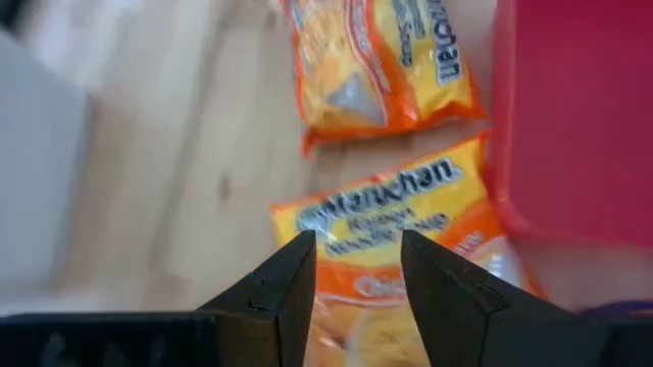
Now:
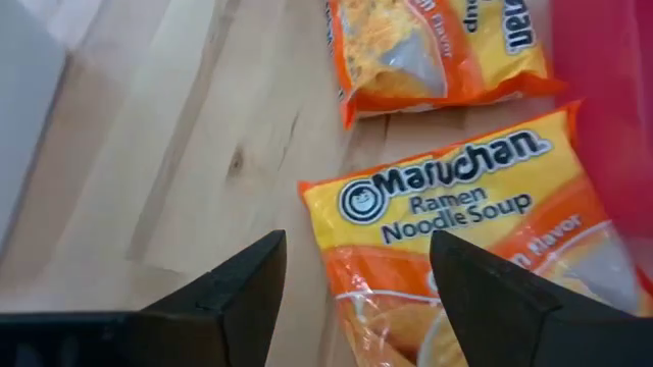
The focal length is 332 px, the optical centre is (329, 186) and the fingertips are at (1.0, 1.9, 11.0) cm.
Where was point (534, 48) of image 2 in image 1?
[459, 79]
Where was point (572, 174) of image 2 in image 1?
[477, 197]
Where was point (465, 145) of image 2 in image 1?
[398, 171]
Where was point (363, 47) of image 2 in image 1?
[315, 87]
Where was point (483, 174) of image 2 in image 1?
[410, 197]
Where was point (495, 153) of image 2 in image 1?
[419, 179]
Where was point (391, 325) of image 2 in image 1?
[333, 323]
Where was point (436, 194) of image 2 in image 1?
[371, 214]
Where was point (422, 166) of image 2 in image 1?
[362, 191]
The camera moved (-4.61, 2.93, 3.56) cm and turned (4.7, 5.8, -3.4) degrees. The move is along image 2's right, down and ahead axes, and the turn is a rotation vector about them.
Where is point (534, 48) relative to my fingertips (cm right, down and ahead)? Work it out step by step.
Match in image 1: (459, 79)
Lens distortion: small
With the camera's turn undone = (459, 79) rotated by (-4.7, -5.8, 3.4) degrees = (424, 118)
Shift in x = 424 - 534 = -110 px
Pixels from centre = 424 - 329 = 95 px
Depth = (focal length * move right - pixels from centre * move ahead) / shift = (332 * (-4.61) - 95 * 3.56) / (-110) = (-1530.52 - 338.2) / (-110) = -1868.72 / (-110) = 17.0 cm
Right of the camera ~ 10.6 cm
Down from the camera ~ -7.2 cm
From the fingertips = (right, down, depth) - fingertips = (10.6, -7.2, 17.0) - (1.0, 1.9, 11.0) = (9.6, -9.1, 6.0) cm
Is that point where the fingertips would close? no
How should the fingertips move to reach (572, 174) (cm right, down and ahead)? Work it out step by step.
Match in image 1: (477, 197)
Lens distortion: small
With the camera's turn undone = (477, 197) rotated by (-4.7, -5.8, 3.4) degrees = (438, 231)
Shift in x = 438 - 572 = -134 px
Pixels from centre = 438 - 329 = 109 px
Depth = (focal length * move right - pixels from centre * move ahead) / shift = (332 * (-4.61) - 109 * 3.56) / (-134) = (-1530.52 - 388.04) / (-134) = -1918.56 / (-134) = 14.3 cm
Right of the camera = (x - centre x) * depth / focal length = (572 - 329) * 14.3 / 332 = 10.5 cm
Down from the camera = (y - centre y) * depth / focal length = (174 - 186) * 14.3 / 332 = -0.5 cm
From the fingertips = (right, down, depth) - fingertips = (10.5, -0.5, 14.3) - (1.0, 1.9, 11.0) = (9.5, -2.4, 3.3) cm
Is that point where the fingertips would close? no
